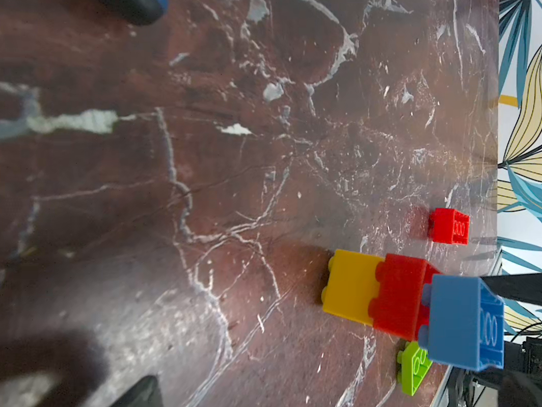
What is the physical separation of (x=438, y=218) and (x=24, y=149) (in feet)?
1.01

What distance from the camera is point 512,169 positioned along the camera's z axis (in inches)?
24.58

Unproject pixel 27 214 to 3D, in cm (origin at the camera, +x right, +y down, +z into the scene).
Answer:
(-5.9, 0.2, 9.6)

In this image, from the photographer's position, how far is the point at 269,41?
0.15 m

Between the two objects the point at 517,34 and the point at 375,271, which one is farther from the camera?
the point at 517,34

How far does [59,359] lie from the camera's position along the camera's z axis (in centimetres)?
10.4

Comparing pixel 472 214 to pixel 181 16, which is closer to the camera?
pixel 181 16

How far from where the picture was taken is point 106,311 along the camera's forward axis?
11.1 cm

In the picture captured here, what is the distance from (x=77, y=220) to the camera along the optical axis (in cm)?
10.4

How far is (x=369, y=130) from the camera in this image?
0.22 metres

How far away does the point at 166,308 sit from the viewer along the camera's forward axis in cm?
12.4

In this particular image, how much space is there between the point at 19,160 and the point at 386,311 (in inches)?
5.24

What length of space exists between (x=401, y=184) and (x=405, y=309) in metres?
0.14

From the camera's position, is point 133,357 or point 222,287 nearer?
point 133,357

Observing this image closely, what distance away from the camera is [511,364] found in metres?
0.41

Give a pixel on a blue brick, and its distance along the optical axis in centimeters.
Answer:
(464, 323), 12.1 centimeters

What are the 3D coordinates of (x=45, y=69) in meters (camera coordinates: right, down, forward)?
(-0.055, -0.032, 0.097)

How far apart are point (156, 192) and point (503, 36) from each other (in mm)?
734
